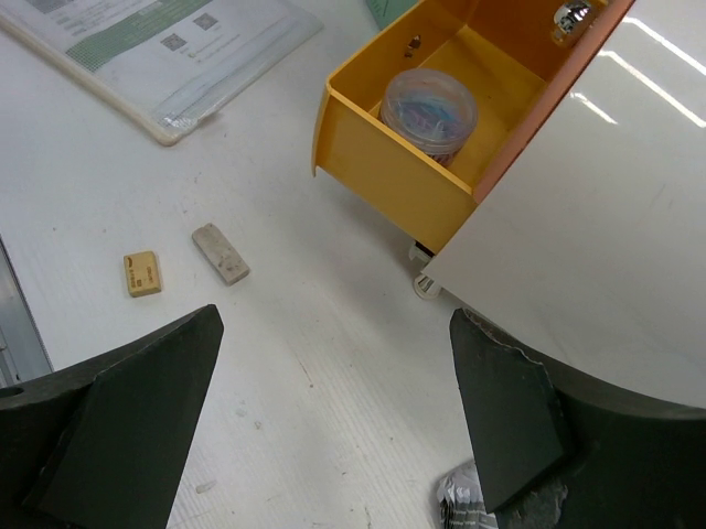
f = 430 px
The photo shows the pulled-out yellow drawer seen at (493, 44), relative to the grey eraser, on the right.
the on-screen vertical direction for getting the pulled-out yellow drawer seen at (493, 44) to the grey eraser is down
